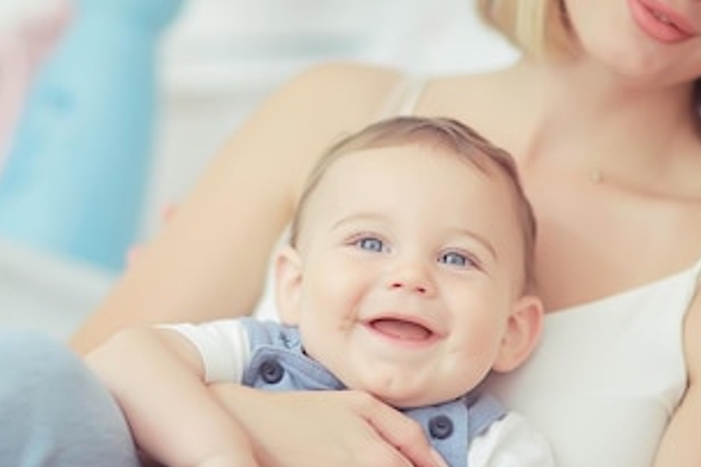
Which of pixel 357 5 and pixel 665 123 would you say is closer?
pixel 665 123

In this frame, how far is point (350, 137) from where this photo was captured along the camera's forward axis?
4.11 feet

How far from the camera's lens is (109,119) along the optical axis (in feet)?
6.90

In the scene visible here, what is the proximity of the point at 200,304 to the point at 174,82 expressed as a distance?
1058 millimetres

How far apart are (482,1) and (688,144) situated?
0.24 meters

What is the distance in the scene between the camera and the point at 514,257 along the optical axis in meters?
1.19

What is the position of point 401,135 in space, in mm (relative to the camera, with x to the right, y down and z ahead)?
(38, -72, 1208)

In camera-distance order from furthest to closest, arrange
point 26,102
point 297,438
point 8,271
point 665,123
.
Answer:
point 26,102, point 8,271, point 665,123, point 297,438

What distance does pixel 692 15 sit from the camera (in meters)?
1.29

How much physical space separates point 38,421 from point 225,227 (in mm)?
490

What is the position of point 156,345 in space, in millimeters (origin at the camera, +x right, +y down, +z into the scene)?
(-132, 76, 1122)

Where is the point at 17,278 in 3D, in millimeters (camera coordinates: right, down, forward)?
(-384, 52, 1915)

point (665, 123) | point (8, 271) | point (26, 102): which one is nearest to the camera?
point (665, 123)

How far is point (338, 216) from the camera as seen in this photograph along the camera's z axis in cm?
117

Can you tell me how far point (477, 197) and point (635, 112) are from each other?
1.00ft

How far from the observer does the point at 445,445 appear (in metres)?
1.13

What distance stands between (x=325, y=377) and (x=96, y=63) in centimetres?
104

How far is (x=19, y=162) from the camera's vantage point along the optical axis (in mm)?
2143

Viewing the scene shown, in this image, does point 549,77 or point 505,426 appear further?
point 549,77

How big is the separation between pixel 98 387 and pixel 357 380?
0.67ft

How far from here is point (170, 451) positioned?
1.04m

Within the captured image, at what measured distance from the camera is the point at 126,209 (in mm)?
2137

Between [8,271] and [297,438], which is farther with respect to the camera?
[8,271]
